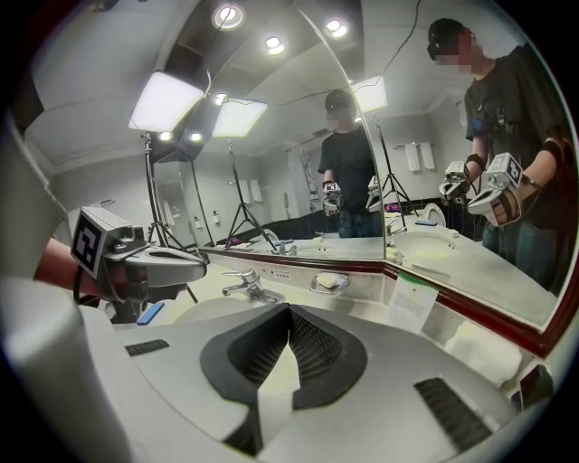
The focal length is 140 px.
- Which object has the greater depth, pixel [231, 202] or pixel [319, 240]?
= pixel [231, 202]
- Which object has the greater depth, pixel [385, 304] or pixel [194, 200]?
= pixel [194, 200]
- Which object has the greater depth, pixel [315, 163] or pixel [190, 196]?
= pixel [315, 163]
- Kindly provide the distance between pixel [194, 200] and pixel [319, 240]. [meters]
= 1.53
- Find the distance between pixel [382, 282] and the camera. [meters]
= 0.31
